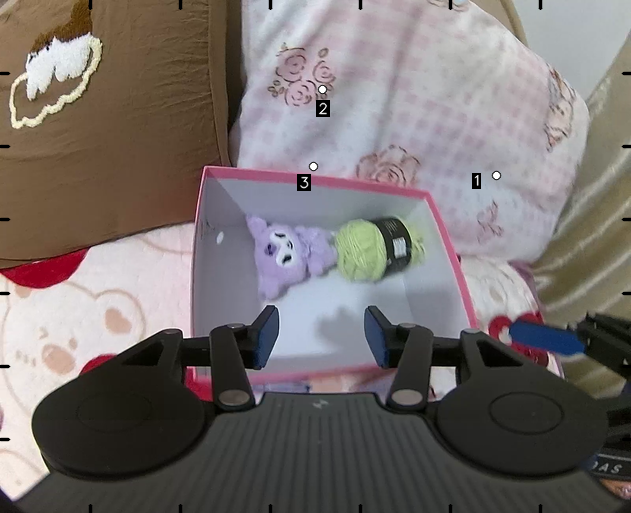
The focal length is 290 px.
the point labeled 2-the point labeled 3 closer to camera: The point labeled 2.
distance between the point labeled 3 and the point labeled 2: 9.8 cm.
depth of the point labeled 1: 39.8 cm.
